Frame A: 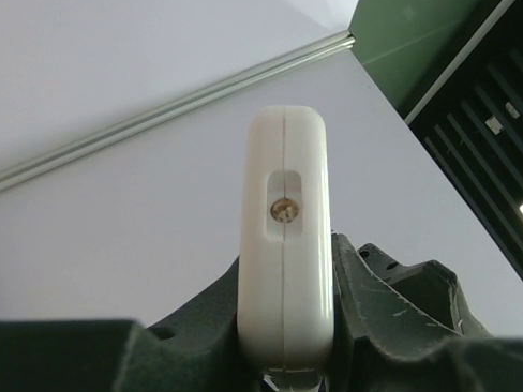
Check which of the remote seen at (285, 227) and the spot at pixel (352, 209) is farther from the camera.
The spot at pixel (352, 209)
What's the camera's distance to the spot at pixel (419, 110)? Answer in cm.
Roughly 253.1 cm
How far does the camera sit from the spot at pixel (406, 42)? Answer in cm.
Roughly 196.8 cm
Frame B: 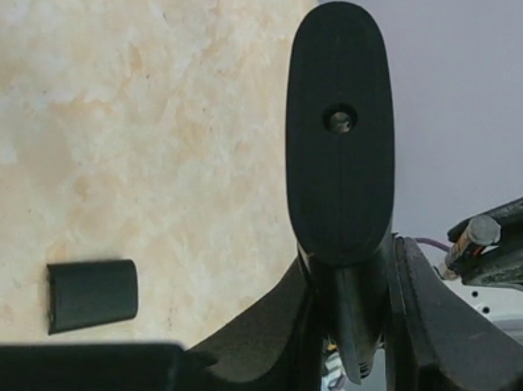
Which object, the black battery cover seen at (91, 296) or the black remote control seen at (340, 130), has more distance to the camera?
The black battery cover
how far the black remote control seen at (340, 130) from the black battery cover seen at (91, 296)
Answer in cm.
Roughly 31.4 cm
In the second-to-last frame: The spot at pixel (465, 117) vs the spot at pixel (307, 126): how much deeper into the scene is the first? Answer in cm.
Roughly 239.0 cm
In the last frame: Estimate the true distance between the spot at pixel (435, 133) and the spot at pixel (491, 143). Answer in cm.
Roughly 8.6 cm
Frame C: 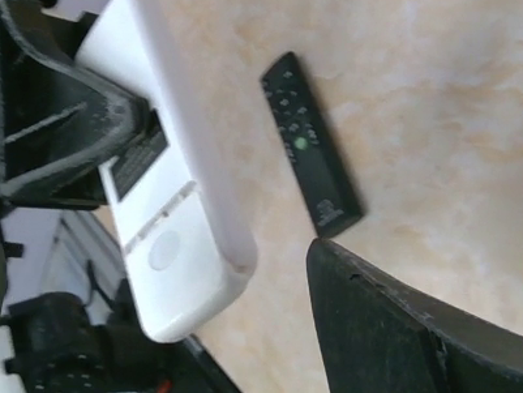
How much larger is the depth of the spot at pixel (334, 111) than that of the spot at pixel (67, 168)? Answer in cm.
Roughly 21.6 cm
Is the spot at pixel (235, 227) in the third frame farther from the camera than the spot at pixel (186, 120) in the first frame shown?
Nope
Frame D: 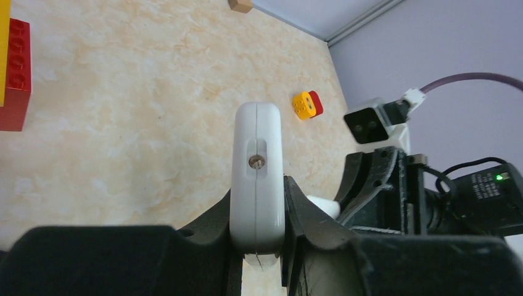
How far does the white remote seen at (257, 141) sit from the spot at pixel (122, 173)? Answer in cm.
Roughly 29.4 cm
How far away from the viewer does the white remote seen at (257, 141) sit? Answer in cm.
Roughly 9.4 cm
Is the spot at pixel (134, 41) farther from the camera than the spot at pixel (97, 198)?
Yep
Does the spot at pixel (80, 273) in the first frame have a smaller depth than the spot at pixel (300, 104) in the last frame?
Nope
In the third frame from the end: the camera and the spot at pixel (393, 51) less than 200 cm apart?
Yep
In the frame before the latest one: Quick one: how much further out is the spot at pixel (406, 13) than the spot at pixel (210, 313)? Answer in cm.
Roughly 21.3 cm
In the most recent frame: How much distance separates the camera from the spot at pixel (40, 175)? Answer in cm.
Roughly 27.2 cm
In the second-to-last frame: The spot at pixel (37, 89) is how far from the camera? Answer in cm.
Roughly 24.0 cm
